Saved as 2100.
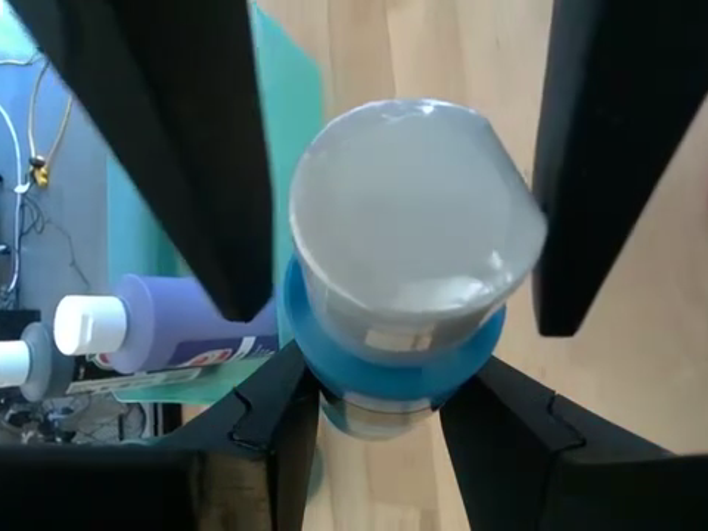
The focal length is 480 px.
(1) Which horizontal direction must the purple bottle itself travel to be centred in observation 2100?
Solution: right
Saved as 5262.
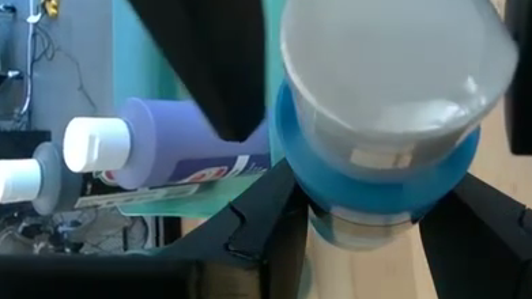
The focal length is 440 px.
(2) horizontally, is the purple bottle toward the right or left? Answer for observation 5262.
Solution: left
